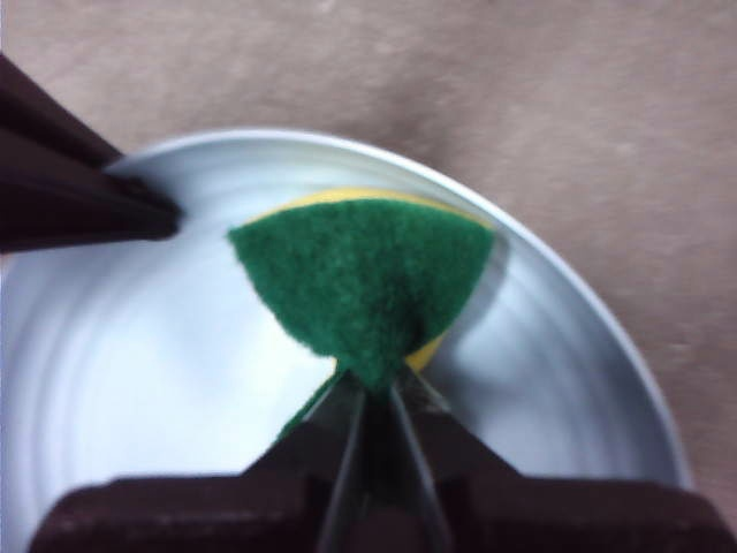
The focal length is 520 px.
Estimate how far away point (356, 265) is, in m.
0.118
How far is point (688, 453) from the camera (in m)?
0.266
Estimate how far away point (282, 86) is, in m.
0.395
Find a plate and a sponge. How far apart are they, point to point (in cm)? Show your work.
Plate: pixel (150, 363), depth ~ 19.6 cm
Sponge: pixel (364, 273), depth ~ 11.8 cm
Gap in the image plane ~ 8.9 cm
Depth gap = 19.6 - 11.8 = 7.8 cm
Distance = sqrt(gap in the image plane**2 + depth gap**2) = sqrt(8.9**2 + 7.8**2) = 11.8 cm
